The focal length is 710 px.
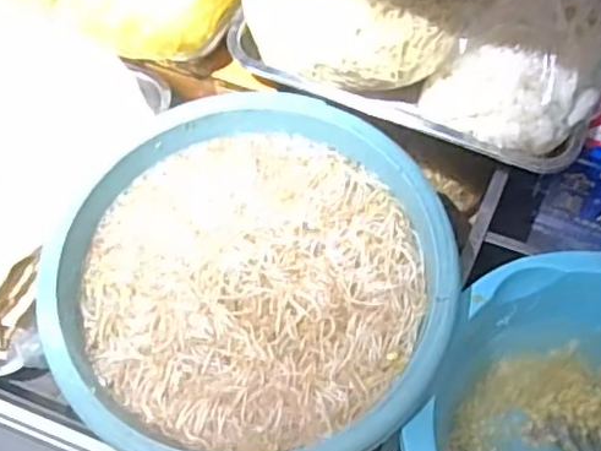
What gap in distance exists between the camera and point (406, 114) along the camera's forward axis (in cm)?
76.4

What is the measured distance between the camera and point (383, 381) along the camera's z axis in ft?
2.09

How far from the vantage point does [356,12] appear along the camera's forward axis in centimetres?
74.6

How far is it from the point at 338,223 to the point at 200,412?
22.5cm

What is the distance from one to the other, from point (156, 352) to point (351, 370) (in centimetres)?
18.3

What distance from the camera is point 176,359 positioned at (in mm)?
670

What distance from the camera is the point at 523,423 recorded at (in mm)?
749

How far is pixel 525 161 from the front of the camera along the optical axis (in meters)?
0.73

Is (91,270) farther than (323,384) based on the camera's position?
Yes

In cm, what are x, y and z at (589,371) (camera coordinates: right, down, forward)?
(32.6, 16.3, 74.9)

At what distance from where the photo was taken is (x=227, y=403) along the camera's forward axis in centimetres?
64.7

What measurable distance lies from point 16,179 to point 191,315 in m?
0.33

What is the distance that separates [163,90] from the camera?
888 millimetres

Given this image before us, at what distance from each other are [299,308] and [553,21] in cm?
36.3

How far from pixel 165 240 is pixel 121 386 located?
0.493 feet

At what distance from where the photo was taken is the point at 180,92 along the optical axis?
35.10 inches

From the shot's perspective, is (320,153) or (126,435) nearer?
(126,435)

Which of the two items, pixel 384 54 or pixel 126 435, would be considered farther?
pixel 384 54

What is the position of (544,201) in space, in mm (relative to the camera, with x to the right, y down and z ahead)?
(321, -31, 913)

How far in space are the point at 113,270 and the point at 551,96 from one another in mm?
458

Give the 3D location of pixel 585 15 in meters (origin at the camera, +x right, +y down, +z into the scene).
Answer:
(0.280, -0.203, 0.700)
